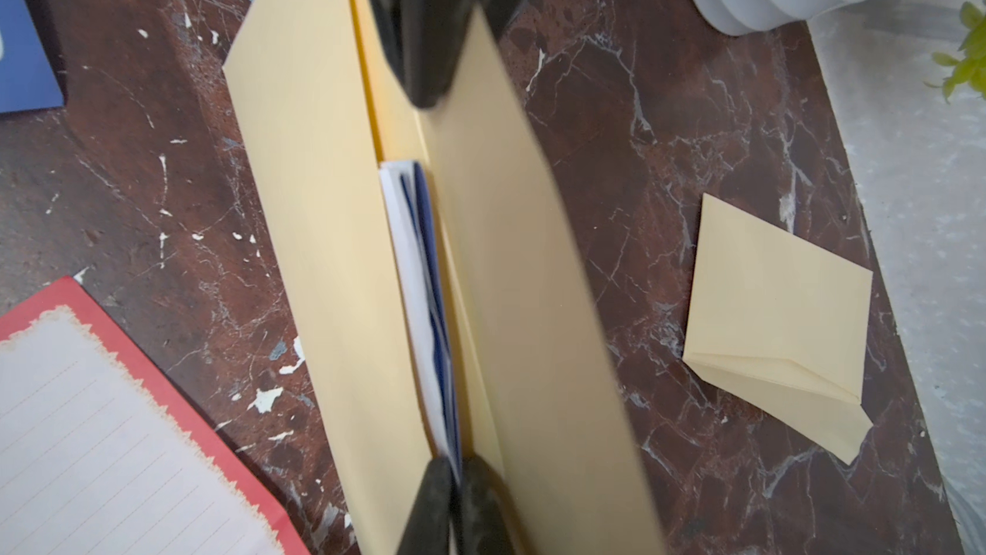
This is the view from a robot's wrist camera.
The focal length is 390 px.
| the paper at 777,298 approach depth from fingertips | 0.19 metres |
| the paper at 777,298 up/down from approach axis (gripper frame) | Down: 0.08 metres |
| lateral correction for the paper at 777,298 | Right |
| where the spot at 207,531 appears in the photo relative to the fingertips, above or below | Below |
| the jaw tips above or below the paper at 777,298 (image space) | Below |
